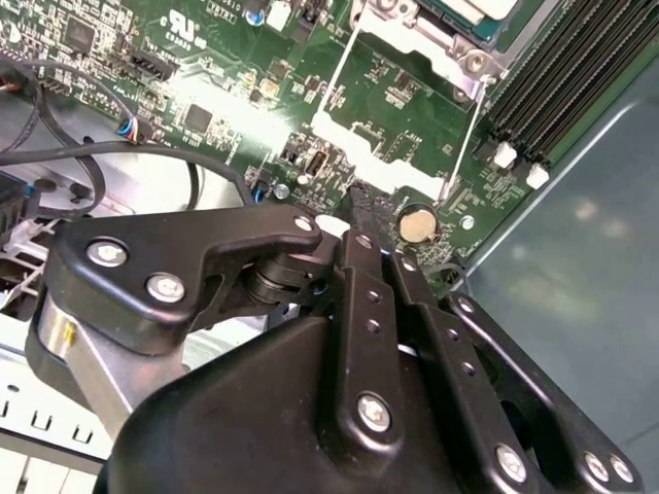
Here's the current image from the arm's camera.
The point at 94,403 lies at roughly 0.07 m from the camera.
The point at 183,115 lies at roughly 0.19 m from the camera.
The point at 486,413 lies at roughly 0.07 m from the camera.
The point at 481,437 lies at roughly 0.07 m from the camera.
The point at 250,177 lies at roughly 0.21 m from the camera.
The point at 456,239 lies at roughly 0.23 m from the camera.
